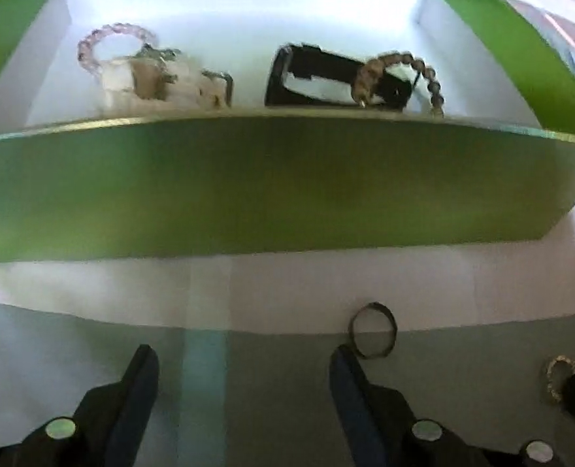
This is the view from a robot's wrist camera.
Query: camera to the spot at column 159, row 208 distance pls
Use mm. No need to be exact.
Result: The spot at column 159, row 208 lies at roughly 123 millimetres from the camera.
Query: how far the green box at column 242, row 189 from the spot at column 10, row 53
Use mm. No need to be exact.
Result: The segment joining the green box at column 242, row 189 and the spot at column 10, row 53 has a length of 155 millimetres.
Query: Let me check the distance from the spot at column 159, row 208 to the spot at column 8, row 396. Use mm. No need to be exact.
Result: The real-world distance between the spot at column 159, row 208 and the spot at column 8, row 396 is approximately 92 millimetres.
Query: Compute the depth of the spot at column 78, row 172 in camera coordinates. Use mm. No need to be exact.
Result: The distance from the camera to the spot at column 78, row 172 is 102 millimetres.
Query: I want to know how far the spot at column 78, row 172 is from the spot at column 536, row 402. Use mm. No need to be exact.
Result: A straight line from the spot at column 78, row 172 to the spot at column 536, row 402 would be 192 millimetres long.
